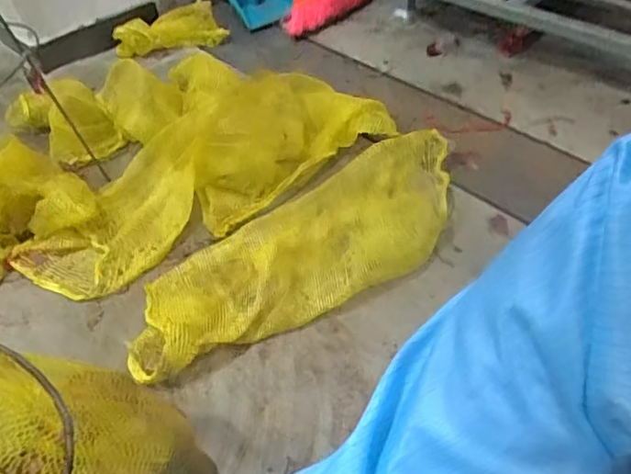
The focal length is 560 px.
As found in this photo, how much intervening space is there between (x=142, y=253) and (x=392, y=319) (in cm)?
60.0

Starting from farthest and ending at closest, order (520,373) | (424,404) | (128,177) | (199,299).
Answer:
(128,177)
(199,299)
(424,404)
(520,373)

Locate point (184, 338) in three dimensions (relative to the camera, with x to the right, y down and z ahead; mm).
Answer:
(-245, 190, 1043)

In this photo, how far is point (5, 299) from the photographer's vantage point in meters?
1.230

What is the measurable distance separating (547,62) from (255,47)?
4.136 feet

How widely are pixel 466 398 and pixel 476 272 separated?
3.517 feet

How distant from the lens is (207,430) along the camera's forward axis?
0.982 meters

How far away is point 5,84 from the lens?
1925mm

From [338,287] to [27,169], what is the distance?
0.790 m

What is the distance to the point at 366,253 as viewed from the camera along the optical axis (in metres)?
1.229

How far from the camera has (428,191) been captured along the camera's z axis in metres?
1.377

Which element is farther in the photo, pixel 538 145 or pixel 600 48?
pixel 600 48

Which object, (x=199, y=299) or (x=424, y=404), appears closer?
(x=424, y=404)

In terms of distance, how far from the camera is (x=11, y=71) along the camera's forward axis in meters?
1.884

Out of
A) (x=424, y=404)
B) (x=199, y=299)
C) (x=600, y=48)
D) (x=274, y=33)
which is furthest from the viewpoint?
(x=274, y=33)

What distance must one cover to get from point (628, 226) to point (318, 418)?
2.837 feet

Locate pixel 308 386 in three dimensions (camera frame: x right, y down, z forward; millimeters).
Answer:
(-13, 283, 1057)

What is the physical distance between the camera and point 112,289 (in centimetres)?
125.4

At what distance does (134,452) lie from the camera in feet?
2.137

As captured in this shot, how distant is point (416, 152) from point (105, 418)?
3.585ft

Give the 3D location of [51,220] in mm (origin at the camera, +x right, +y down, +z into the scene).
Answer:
(-608, -39, 1281)

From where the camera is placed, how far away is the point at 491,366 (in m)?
0.255

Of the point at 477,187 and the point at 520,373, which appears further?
the point at 477,187
